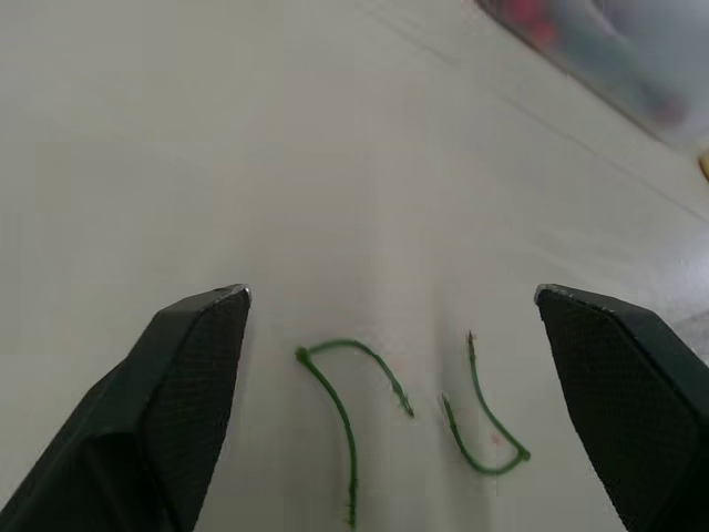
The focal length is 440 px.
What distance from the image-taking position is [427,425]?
142 millimetres

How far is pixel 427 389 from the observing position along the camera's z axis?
0.487 feet

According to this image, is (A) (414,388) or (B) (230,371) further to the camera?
(A) (414,388)

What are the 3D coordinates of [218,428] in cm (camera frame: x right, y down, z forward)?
(-2.5, 3.0, 7.9)

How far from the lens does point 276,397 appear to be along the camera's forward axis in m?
0.118

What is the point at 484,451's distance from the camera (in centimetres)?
14.8

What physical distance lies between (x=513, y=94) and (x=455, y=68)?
59 mm

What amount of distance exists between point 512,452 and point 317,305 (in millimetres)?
87

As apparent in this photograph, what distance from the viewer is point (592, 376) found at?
0.256 ft

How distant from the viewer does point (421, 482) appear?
13.1 cm

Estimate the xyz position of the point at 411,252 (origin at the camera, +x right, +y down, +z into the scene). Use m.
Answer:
(0.022, -0.006, 0.176)

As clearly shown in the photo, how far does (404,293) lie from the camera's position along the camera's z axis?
0.164 m

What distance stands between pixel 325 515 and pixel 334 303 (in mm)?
62

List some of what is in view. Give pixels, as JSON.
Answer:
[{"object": "tabletop", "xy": [221, 134]}]

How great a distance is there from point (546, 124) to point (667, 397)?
0.309 meters

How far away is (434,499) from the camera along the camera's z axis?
0.427ft

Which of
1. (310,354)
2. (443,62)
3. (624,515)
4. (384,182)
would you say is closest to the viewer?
(624,515)

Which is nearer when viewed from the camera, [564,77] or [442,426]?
[442,426]
